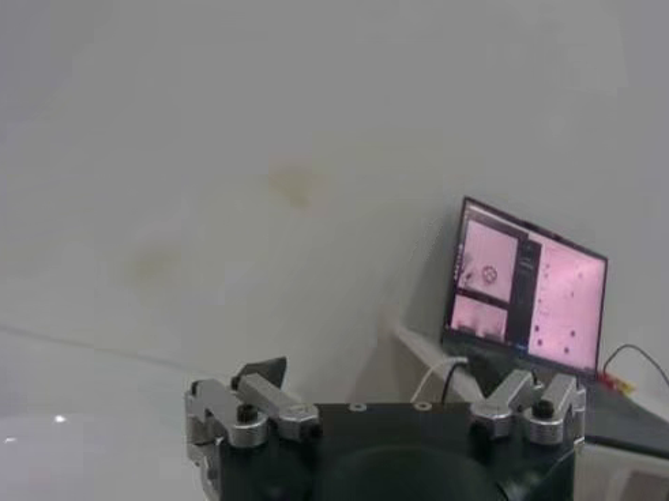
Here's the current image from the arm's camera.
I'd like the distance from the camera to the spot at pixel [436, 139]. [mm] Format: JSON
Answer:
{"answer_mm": 770}
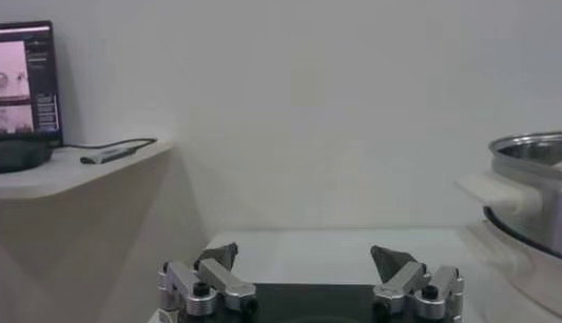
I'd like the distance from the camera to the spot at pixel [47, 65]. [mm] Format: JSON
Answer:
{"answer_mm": 728}
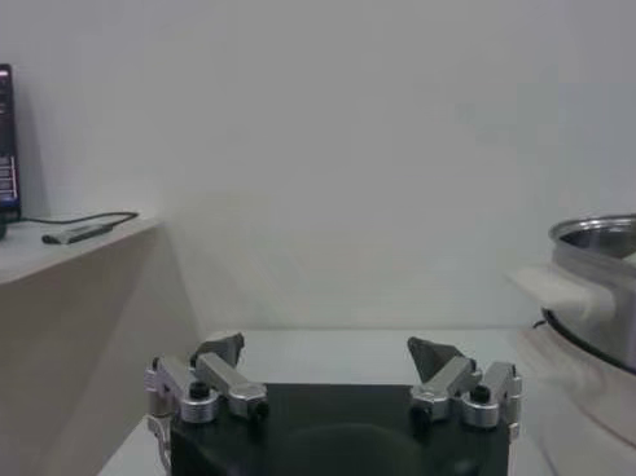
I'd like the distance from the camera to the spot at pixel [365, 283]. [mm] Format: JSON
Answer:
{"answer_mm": 701}
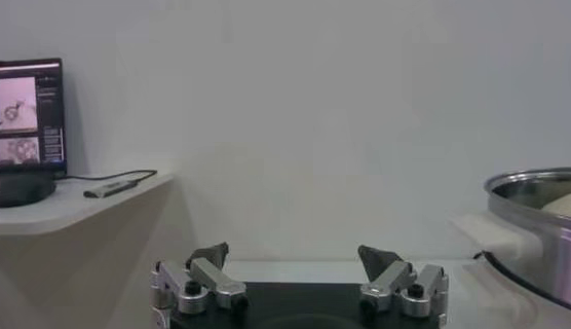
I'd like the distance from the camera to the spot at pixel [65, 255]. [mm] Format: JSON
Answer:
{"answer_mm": 775}
